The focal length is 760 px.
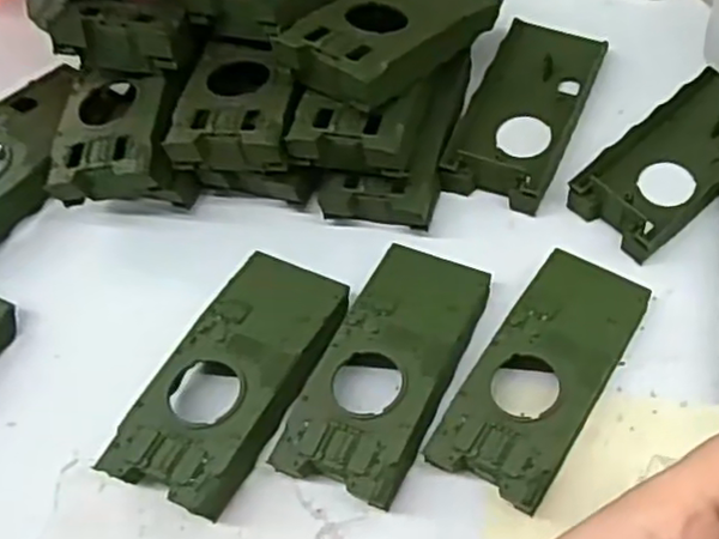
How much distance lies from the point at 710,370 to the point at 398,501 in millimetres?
133

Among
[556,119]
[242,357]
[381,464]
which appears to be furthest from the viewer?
[556,119]

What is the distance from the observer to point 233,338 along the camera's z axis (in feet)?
1.037

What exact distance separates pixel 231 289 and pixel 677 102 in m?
0.213

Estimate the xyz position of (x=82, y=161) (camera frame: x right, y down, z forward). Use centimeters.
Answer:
(-10.6, -4.0, 35.6)

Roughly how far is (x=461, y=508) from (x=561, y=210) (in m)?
0.142

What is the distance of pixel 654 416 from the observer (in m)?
0.276

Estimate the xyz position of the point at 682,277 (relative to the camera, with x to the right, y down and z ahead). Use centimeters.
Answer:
(13.6, 0.2, 30.3)

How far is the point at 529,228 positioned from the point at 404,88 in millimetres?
77

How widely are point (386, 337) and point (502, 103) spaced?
0.138 m

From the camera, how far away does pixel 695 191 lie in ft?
1.060

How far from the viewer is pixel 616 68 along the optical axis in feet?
1.233

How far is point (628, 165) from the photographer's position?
0.337 meters

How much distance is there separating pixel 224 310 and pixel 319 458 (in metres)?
0.077

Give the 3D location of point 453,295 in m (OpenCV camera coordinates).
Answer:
(0.039, 0.011, 0.310)

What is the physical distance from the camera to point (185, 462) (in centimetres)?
28.8

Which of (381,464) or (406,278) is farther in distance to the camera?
(406,278)

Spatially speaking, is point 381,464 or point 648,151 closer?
point 381,464

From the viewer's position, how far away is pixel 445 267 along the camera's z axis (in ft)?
1.048

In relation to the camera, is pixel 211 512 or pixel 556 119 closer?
pixel 211 512

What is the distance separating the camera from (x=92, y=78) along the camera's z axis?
0.391 metres

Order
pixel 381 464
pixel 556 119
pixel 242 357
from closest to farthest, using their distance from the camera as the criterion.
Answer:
pixel 381 464, pixel 242 357, pixel 556 119

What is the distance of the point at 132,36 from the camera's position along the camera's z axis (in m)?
0.356
